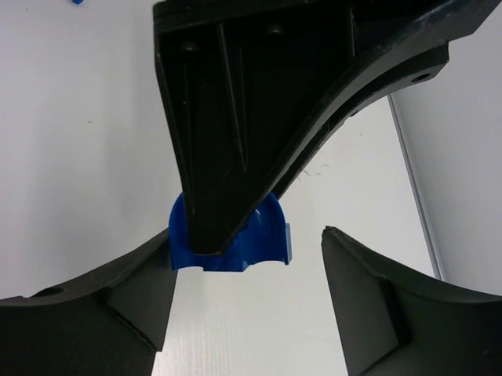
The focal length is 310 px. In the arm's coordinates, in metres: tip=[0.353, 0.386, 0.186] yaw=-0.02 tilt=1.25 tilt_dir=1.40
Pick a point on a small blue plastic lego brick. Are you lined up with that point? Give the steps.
Small blue plastic lego brick: at (263, 240)
Where the gripper would land if lowered straight down: (250, 236)
Gap right in the image ~ -0.004 m
Gap up in the image ~ -0.007 m
Image right, in the arm's axes = (cos(yaw), sin(yaw)) = (cos(-0.02), sin(-0.02)) = (1.000, -0.020)
Image up, in the arm's axes = (-sin(yaw), cos(yaw)) = (0.020, 1.000)
Move = gap right * image right + gap up * image up = -0.004 * (1.000, -0.020) + (-0.007) * (0.020, 1.000) = (-0.004, -0.007) m
Goal = tip + move = (0.353, 0.386) + (-0.004, -0.007) = (0.349, 0.379) m
Length of the move = sqrt((-0.004)**2 + (-0.007)**2) = 0.008 m
Lined up (within 0.02 m)? 0.008 < 0.02, so yes
